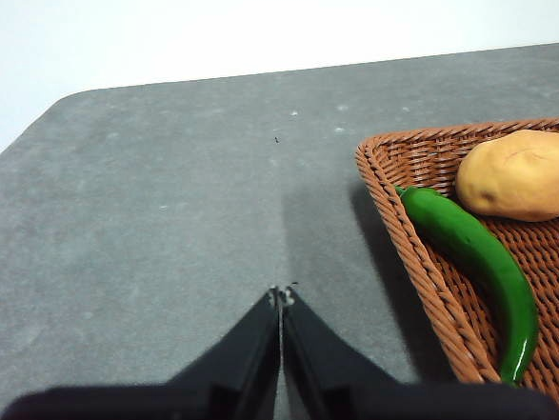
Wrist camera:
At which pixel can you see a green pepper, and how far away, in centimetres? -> (x=473, y=261), 26.0 cm
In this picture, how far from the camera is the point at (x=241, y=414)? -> 7.3 cm.
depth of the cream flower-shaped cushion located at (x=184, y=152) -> Not visible.
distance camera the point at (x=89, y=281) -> 32.3 cm.
